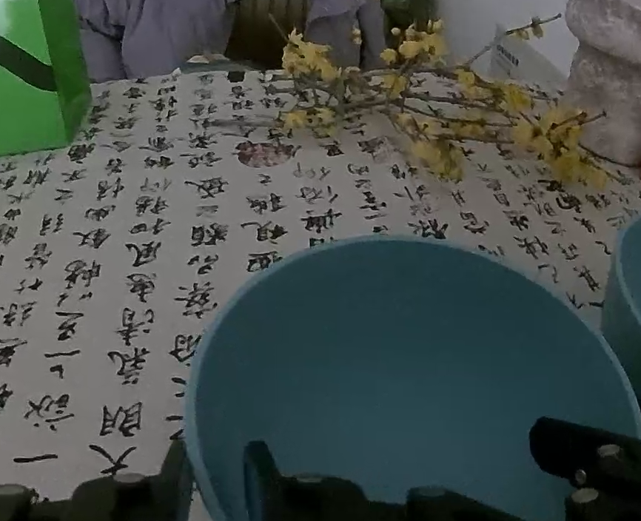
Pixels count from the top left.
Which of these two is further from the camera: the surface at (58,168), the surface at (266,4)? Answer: the surface at (266,4)
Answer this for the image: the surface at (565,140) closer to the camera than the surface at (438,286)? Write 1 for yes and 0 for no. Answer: 0
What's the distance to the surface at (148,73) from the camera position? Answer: approx. 39 inches
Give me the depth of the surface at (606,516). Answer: approx. 4 inches
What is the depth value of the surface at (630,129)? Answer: approx. 17 inches
